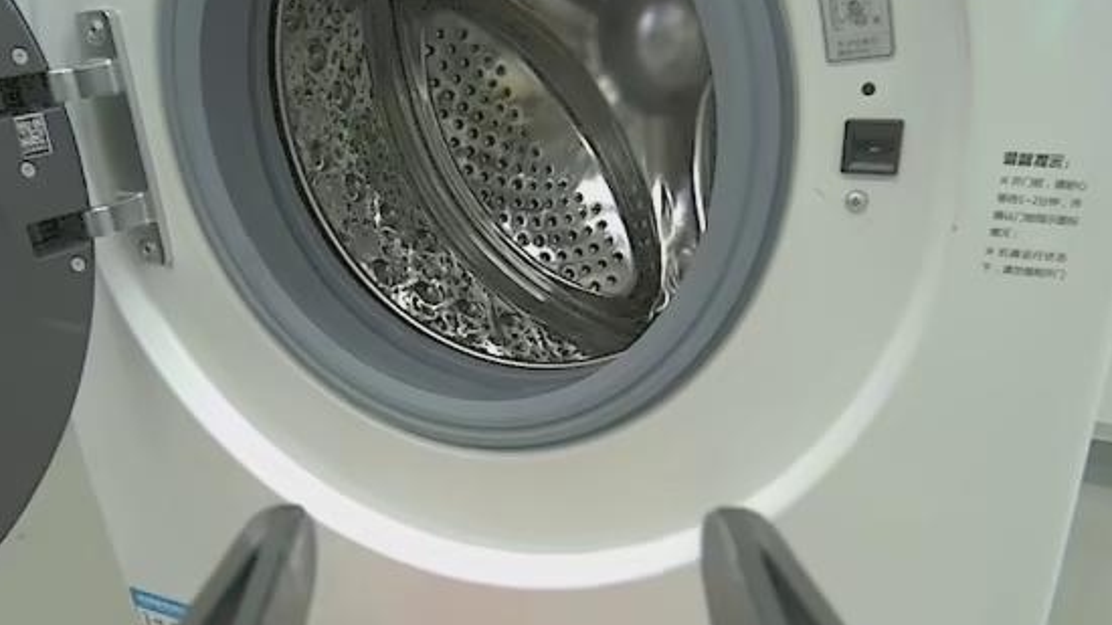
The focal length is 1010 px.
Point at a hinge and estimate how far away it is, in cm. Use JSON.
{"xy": [96, 79], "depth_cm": 48.3}
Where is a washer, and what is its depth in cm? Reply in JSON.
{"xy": [526, 166], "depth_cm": 78.0}
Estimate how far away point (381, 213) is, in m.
0.753
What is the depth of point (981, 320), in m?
0.342
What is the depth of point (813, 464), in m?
0.404
